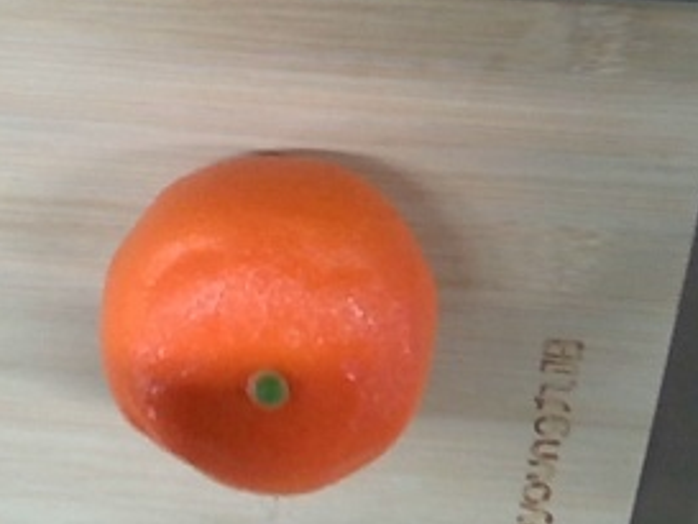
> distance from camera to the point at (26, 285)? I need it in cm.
It's 25.2 cm away.
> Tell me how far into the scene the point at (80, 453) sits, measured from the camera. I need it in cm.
Around 27.3 cm.
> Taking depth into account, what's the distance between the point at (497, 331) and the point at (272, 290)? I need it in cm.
8.3 cm
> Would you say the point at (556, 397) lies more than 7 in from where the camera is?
yes
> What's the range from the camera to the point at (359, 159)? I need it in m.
That's 0.241 m.
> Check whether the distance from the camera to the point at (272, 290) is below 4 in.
no
